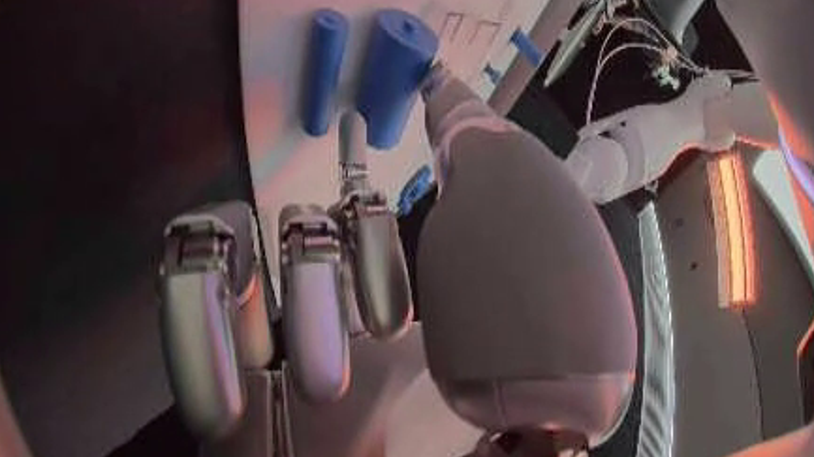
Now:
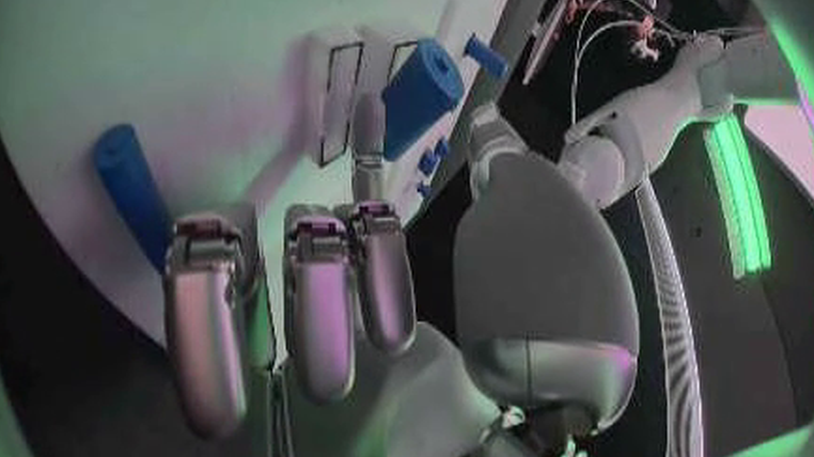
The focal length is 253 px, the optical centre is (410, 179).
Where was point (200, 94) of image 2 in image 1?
[370, 12]
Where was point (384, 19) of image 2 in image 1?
[471, 0]
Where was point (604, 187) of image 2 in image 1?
[606, 182]
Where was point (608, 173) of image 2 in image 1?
[612, 171]
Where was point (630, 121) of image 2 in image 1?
[638, 132]
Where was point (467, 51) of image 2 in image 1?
[512, 39]
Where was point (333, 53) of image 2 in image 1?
[451, 14]
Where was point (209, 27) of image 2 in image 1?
out of view
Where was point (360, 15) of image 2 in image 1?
out of view
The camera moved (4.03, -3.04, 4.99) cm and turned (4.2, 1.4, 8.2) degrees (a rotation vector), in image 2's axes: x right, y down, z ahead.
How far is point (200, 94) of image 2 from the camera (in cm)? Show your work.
Same point in image 1: (370, 12)
Lens distortion: too large to triangulate
Depth ≈ 6.6 cm
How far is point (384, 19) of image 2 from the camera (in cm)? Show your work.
Same point in image 1: (471, 0)
Lens distortion: too large to triangulate
Depth ≈ 12.6 cm
